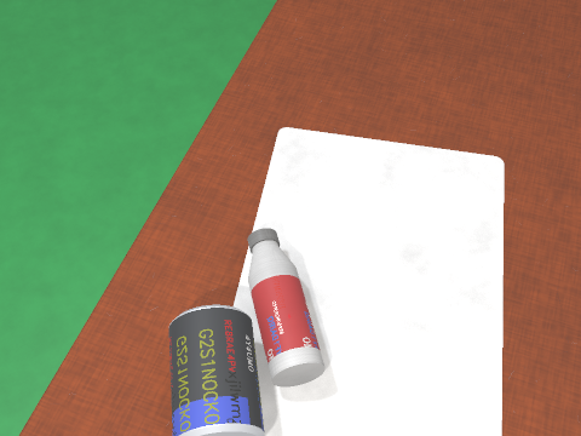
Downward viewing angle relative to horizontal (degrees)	55
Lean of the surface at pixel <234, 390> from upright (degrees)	63
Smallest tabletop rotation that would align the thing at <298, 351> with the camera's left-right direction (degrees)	76
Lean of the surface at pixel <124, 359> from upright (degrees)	90
